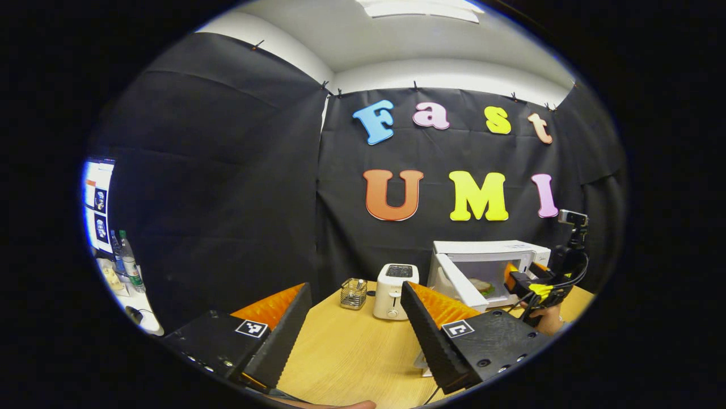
the spot at pixel (332, 321) vs the spot at pixel (430, 175) closest:
the spot at pixel (332, 321)
the spot at pixel (362, 282) vs the spot at pixel (326, 123) closest:
the spot at pixel (362, 282)
depth of the spot at pixel (379, 329):
399 mm
farther item, the spot at pixel (346, 133) vs the spot at pixel (303, 179):
the spot at pixel (346, 133)
